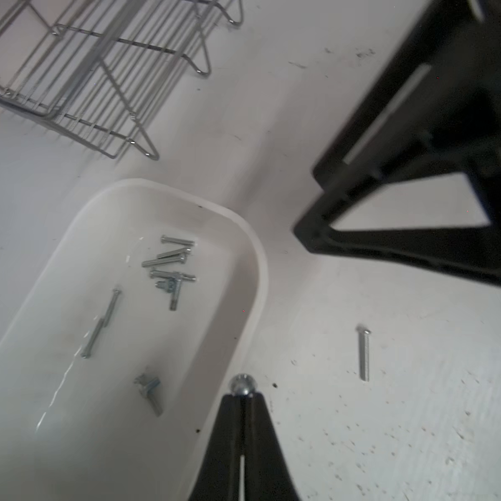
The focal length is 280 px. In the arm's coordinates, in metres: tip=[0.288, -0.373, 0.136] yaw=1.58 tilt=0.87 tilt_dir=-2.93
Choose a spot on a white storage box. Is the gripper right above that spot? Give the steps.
White storage box: pixel (259, 269)
Going straight down, the gripper lands at: (281, 382)
Offset right in the image ≈ -0.003 m
Offset up in the image ≈ 0.063 m
Image right, in the arm's axes = (cos(yaw), sin(yaw)) = (cos(1.58), sin(1.58)) = (-0.009, 1.000)
Image up, in the arm's axes = (-sin(yaw), cos(yaw)) = (-1.000, -0.009)
Move = offset right × image right + offset up × image up = -0.003 × (-0.009, 1.000) + 0.063 × (-1.000, -0.009) = (-0.063, -0.004) m
Goal = tip + move = (0.288, -0.373) + (-0.063, -0.004) = (0.225, -0.377) m
Length of the move = √((-0.063)² + (-0.004)²) = 0.063 m
Lined up (within 0.02 m)? 0.063 ≥ 0.02, so no
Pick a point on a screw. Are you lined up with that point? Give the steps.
Screw: pixel (241, 386)
Going straight down, the gripper lands at: (281, 382)
Offset right in the image ≈ -0.001 m
Offset up in the image ≈ 0.005 m
Image right, in the arm's axes = (cos(yaw), sin(yaw)) = (cos(1.58), sin(1.58)) = (-0.009, 1.000)
Image up, in the arm's axes = (-sin(yaw), cos(yaw)) = (-1.000, -0.009)
Move = offset right × image right + offset up × image up = -0.001 × (-0.009, 1.000) + 0.005 × (-1.000, -0.009) = (-0.005, -0.001) m
Goal = tip + move = (0.288, -0.373) + (-0.005, -0.001) = (0.283, -0.374) m
Length of the move = √((-0.005)² + (-0.001)²) = 0.005 m
Lined up (within 0.02 m)? 0.005 < 0.02, so yes
